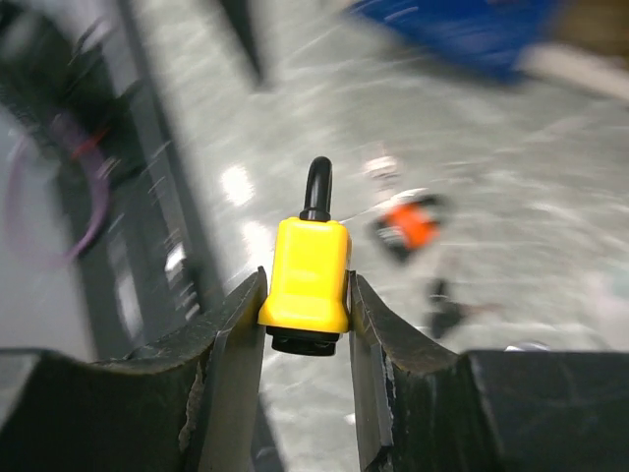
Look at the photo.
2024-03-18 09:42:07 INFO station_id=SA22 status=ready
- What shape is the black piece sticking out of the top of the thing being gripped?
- It is a narrow, rounded loop.
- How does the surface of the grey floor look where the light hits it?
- It looks shiny, with bright white reflections on it.
- Not the pixel distance, the real one: how far is the spot at (60, 444) from the yellow padlock @ (311, 270)?
- The distance is about 8.4 cm.
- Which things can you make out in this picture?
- A yellow padlock, two dark gripper fingers, a purple cable, and blurry blue and orange items
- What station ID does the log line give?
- SA22
